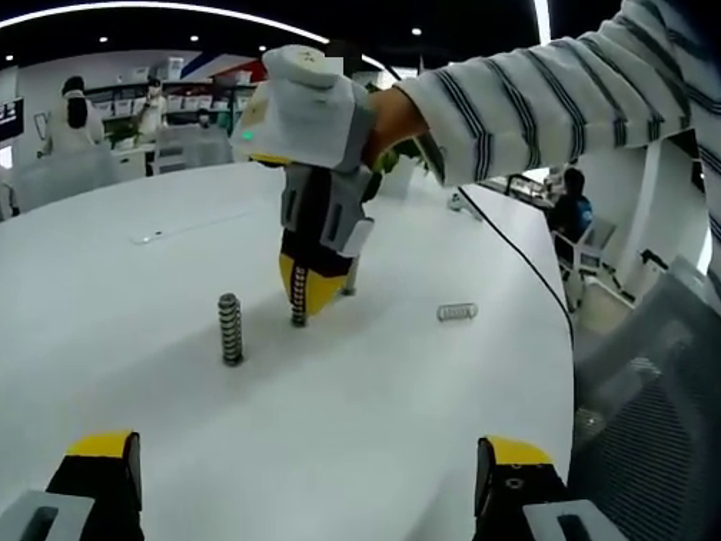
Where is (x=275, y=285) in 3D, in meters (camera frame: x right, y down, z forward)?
(-0.093, 0.016, 0.322)

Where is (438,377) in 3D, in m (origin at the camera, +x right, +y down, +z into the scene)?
(0.068, 0.087, 0.239)

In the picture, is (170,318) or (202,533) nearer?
(202,533)

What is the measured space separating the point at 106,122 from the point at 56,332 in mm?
5691

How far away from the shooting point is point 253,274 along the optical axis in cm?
33.7

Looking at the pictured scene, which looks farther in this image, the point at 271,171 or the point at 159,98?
the point at 159,98

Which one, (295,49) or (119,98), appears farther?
(119,98)

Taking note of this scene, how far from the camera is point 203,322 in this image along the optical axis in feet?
0.796

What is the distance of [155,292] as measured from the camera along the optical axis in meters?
0.267

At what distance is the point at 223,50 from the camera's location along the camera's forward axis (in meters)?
4.688

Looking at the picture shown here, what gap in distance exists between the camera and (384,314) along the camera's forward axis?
311 mm

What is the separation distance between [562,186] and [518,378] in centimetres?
332.4

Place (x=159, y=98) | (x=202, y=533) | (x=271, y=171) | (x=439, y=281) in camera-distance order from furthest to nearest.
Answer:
(x=159, y=98) → (x=271, y=171) → (x=439, y=281) → (x=202, y=533)

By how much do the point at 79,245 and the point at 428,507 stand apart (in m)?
0.565

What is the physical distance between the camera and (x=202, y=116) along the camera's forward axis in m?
4.480

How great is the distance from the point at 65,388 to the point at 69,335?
0.237 ft

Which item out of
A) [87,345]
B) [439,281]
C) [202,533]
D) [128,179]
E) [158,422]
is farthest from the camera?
[128,179]

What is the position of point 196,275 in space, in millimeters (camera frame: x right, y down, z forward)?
(-187, 3, 313)

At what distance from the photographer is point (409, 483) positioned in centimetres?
14.8

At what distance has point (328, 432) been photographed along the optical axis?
17.3 cm

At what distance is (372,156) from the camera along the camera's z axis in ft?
0.655

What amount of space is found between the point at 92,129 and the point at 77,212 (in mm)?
1891

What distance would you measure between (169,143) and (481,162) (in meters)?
2.904
